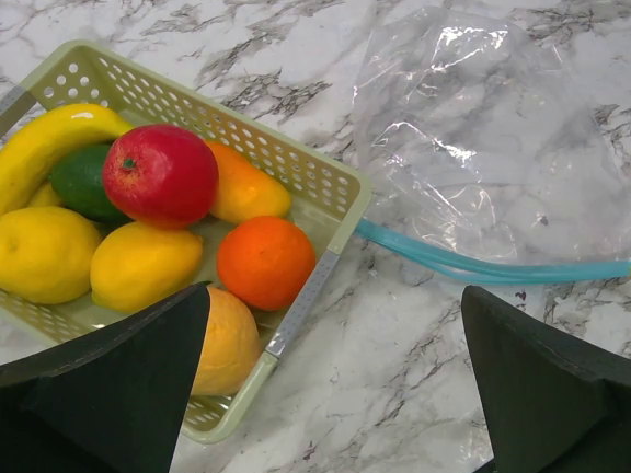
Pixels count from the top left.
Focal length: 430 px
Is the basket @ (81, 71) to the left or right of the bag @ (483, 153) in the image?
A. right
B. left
B
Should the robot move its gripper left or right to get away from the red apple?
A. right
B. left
A
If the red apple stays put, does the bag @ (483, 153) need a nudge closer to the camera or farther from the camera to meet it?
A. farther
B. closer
B
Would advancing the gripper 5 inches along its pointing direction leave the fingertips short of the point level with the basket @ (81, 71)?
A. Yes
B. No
A
